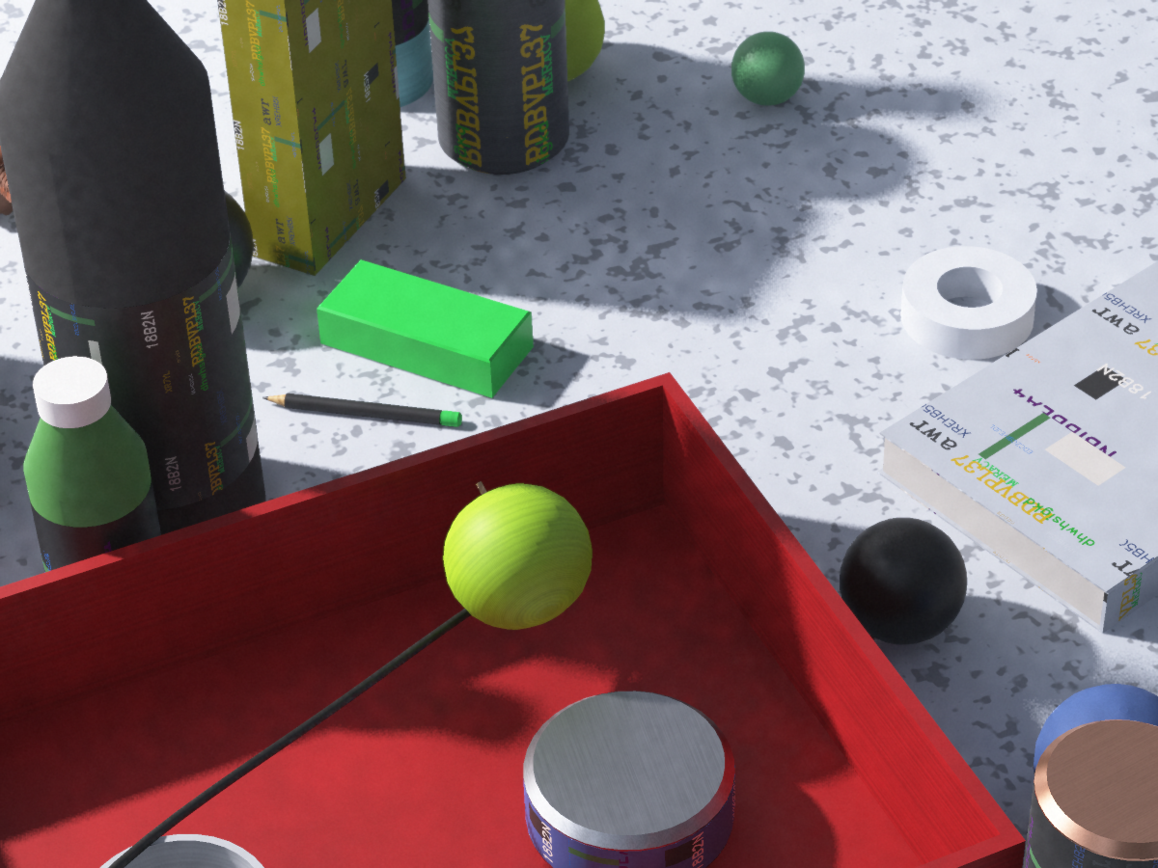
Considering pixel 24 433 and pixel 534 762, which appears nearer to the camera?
pixel 534 762

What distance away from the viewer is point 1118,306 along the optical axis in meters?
1.362

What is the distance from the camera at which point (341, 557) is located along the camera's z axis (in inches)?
48.44

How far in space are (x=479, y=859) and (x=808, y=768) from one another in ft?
0.469

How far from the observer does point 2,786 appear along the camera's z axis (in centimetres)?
118.0

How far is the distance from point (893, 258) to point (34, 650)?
493mm

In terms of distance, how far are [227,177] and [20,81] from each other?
37.5cm

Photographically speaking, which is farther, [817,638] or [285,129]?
[285,129]

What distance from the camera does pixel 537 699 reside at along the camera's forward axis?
1209mm

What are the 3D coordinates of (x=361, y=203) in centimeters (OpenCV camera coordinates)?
(-11.2, -11.9, 145.7)

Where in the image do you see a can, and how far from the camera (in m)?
[629,784], 1.126 m

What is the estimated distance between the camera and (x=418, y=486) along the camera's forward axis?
1224 millimetres

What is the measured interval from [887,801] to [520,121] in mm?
471

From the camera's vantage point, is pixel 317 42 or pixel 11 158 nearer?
pixel 11 158

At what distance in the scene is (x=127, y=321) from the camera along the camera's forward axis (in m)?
1.178

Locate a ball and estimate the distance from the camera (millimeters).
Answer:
[903,581], 1195 millimeters

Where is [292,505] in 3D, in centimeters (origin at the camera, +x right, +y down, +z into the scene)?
(-12.1, 3.0, 119.9)

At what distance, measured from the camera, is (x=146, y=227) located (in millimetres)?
1150

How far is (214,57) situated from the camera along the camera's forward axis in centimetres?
158.6
